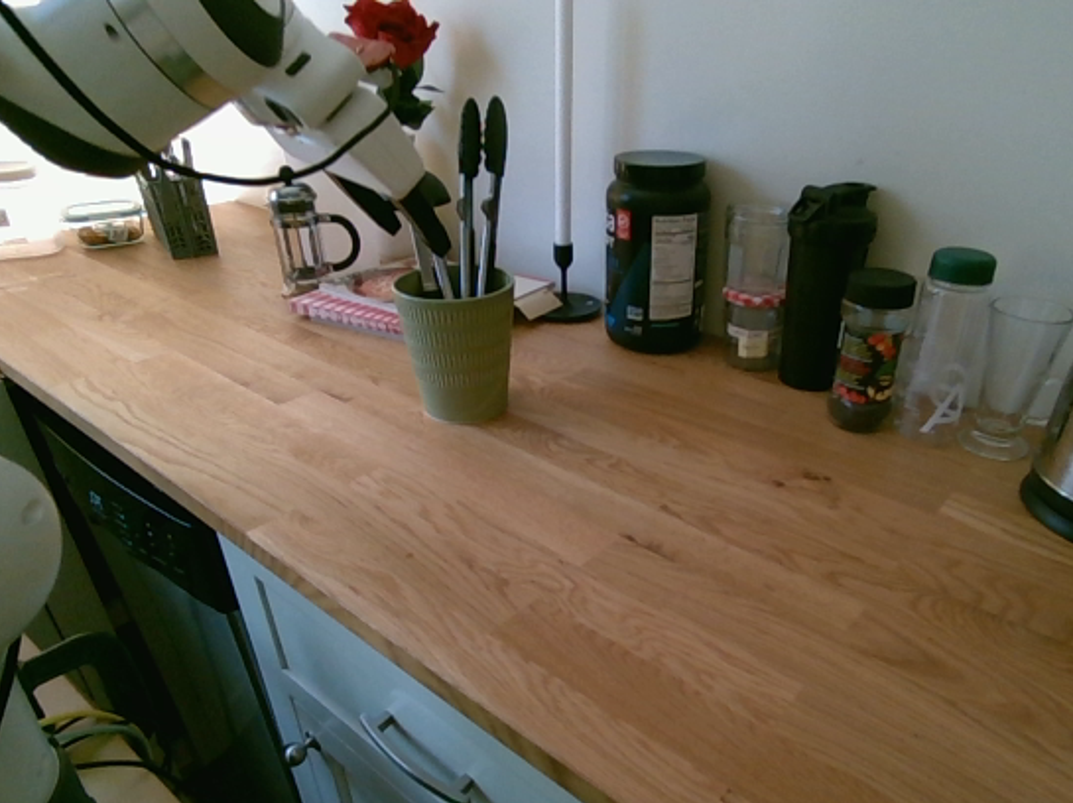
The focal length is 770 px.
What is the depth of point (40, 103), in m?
0.47
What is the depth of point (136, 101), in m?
0.48
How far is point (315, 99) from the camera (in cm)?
55.2
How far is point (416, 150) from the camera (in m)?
0.61
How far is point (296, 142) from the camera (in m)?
0.68
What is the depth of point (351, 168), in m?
0.64
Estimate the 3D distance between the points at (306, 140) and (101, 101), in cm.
19.6
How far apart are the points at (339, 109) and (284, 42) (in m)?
0.06
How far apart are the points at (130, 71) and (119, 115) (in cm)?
3.4
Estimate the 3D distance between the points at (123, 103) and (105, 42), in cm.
3.4
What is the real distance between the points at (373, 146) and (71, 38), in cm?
18.9
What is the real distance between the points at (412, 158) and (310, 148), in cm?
12.5
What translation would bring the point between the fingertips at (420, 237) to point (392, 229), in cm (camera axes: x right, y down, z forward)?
-3.2, -1.4, 1.9
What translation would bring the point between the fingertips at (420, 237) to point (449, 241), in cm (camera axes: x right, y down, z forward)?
3.5, 1.3, -2.9
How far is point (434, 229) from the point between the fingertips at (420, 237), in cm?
5.8
